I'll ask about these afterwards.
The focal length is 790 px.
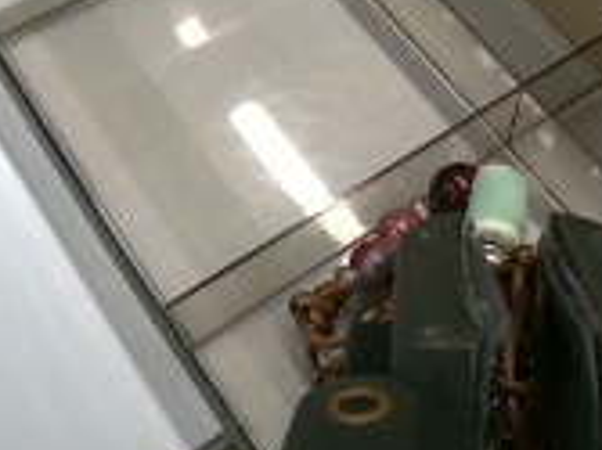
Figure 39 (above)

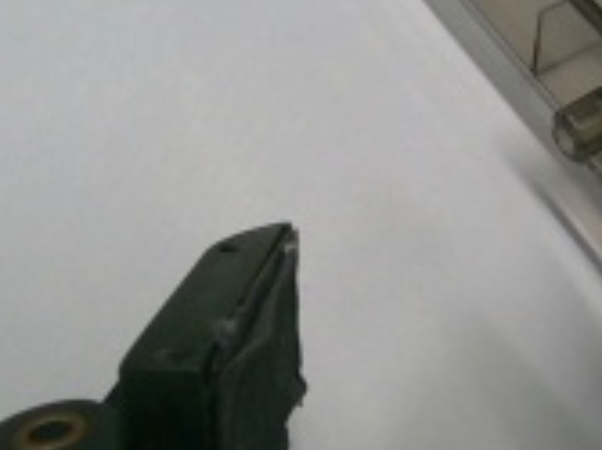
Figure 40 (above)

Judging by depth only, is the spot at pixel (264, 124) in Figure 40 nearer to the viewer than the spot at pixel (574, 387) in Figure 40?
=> No.
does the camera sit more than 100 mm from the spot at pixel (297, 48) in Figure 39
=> Yes.
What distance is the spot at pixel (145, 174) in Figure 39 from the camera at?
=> Around 144 mm.
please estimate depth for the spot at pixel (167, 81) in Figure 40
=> Around 167 mm.
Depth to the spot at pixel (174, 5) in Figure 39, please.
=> Around 161 mm.
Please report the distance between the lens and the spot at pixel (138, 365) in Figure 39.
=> Around 129 mm.
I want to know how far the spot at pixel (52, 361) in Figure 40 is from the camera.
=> Around 142 mm.
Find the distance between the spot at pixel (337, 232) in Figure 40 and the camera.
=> Around 144 mm.
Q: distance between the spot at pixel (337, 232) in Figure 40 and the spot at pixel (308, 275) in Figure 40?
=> Around 10 mm.
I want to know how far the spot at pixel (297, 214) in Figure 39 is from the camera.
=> Around 139 mm.
